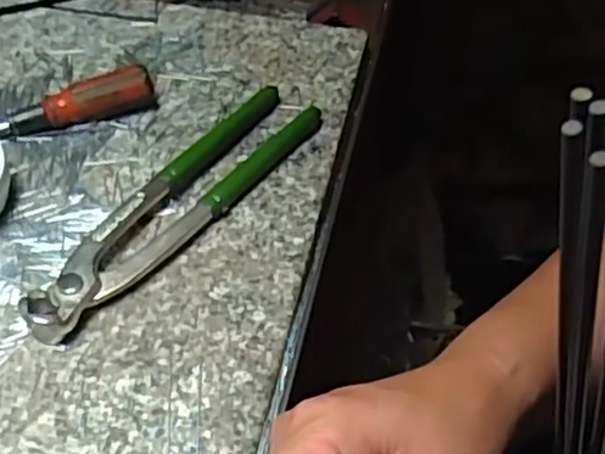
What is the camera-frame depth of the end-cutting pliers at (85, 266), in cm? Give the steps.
Opposite edges: (29, 333), (313, 105)
Physical span across the view ≈ 18.8 cm
Span in pixels = √((313 - 29)² + (333 - 105)²) = 364 px
Focal length ≈ 750 px
Depth = focal length × physical span / span in pixels = 750 × 18.8 / 364 = 38.7 cm
